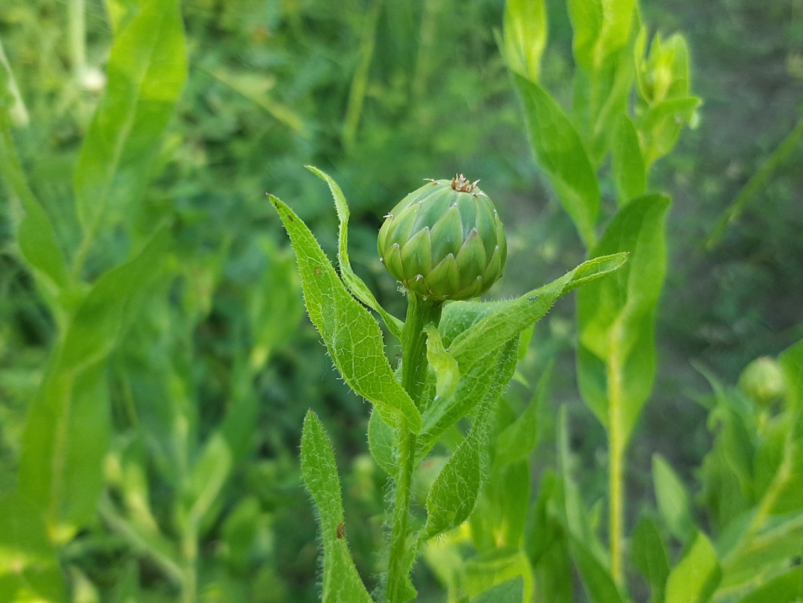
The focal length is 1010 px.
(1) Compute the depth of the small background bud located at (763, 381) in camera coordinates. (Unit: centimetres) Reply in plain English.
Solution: The camera sees the small background bud located at (763, 381) at a depth of 29.3 centimeters.
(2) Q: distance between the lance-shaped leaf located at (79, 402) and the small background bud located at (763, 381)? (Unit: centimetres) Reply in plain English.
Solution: The lance-shaped leaf located at (79, 402) and the small background bud located at (763, 381) are 18.9 centimeters apart.
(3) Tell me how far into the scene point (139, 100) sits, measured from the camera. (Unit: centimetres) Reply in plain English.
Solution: The camera is separated from point (139, 100) by 23.4 centimeters.
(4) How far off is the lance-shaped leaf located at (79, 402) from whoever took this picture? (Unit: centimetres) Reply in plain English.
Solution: The range from the camera to the lance-shaped leaf located at (79, 402) is 24.2 centimeters.
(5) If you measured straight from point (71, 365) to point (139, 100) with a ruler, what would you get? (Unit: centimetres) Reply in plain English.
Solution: Taking depth into account, point (71, 365) and point (139, 100) are 6.4 centimeters apart.
